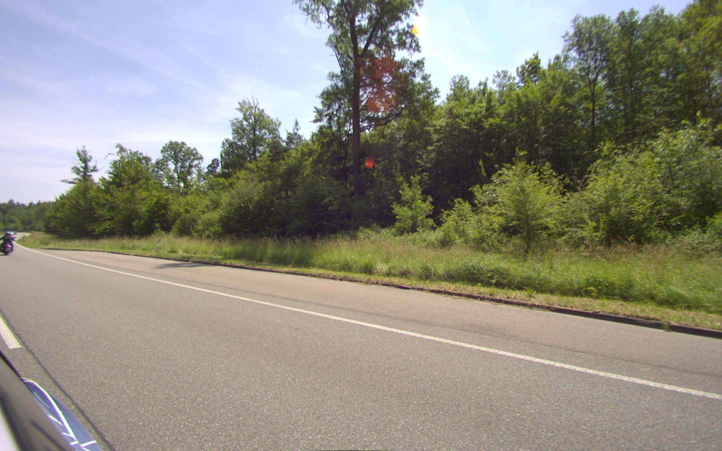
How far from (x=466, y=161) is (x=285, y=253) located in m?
15.1

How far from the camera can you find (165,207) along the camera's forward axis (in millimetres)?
40650

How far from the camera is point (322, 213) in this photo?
942 inches

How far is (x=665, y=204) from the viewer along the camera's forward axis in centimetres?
1364

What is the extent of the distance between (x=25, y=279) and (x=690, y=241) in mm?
21071

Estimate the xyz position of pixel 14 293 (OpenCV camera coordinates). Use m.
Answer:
(-8.64, 1.71, 9.50)

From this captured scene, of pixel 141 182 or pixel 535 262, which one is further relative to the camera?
pixel 141 182

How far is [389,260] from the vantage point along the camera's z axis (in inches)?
557

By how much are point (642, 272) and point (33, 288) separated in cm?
1572

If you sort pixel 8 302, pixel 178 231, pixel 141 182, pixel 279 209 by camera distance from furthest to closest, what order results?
pixel 141 182
pixel 178 231
pixel 279 209
pixel 8 302

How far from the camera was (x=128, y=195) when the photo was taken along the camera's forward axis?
4105 centimetres

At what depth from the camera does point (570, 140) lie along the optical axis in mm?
29135

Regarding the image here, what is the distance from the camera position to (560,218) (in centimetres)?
1476

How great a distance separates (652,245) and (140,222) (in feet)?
145

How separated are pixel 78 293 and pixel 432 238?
14.0m

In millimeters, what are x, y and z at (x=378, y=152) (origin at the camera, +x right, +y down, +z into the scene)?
(1942, -5844, 31628)

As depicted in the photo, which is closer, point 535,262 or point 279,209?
point 535,262

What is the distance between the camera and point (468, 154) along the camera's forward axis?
93.6 ft

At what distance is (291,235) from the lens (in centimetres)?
2347

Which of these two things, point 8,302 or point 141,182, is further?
point 141,182

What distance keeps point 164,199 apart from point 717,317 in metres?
44.0

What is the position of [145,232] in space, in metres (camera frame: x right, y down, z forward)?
(-22.34, 0.91, 39.93)

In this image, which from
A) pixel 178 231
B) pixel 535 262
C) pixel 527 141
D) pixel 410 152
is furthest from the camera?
pixel 178 231
